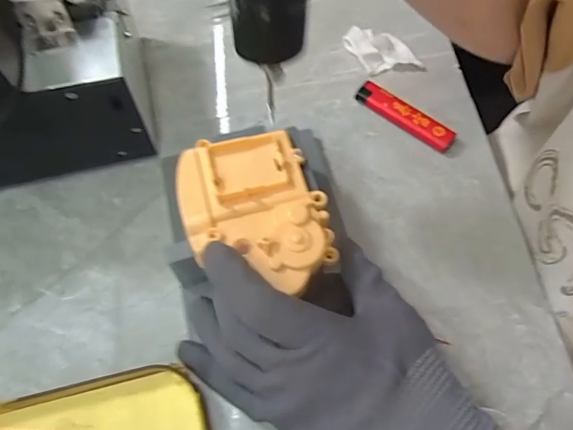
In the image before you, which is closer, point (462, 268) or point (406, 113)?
point (462, 268)

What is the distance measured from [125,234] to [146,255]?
0.021 m

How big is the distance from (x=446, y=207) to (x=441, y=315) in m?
0.076

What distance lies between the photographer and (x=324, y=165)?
0.313 metres

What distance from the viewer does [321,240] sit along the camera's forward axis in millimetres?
223

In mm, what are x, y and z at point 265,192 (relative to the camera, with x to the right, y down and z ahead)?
(-11, -12, 240)

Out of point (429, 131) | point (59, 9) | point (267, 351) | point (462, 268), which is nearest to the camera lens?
point (267, 351)

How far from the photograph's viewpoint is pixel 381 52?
0.357 meters

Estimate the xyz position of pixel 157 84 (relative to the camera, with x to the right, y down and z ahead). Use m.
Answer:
(-0.101, -0.102, 0.346)

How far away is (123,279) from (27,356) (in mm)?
67

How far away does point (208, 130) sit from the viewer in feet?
1.079

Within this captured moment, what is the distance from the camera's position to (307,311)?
205mm

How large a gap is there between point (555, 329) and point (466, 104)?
0.569 ft

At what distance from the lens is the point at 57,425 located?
238mm

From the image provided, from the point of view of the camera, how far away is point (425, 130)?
1.051 ft

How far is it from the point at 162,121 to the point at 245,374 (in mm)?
199

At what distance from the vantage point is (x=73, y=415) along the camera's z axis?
24.0 cm

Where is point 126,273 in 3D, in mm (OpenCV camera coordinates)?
(-101, 37, 279)

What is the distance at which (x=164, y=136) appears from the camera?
0.324 metres

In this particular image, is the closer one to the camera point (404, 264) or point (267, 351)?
point (267, 351)

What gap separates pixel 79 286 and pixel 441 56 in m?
0.323

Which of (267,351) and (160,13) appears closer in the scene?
(267,351)

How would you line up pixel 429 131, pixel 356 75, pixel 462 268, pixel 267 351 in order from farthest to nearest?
pixel 356 75 > pixel 429 131 > pixel 462 268 > pixel 267 351
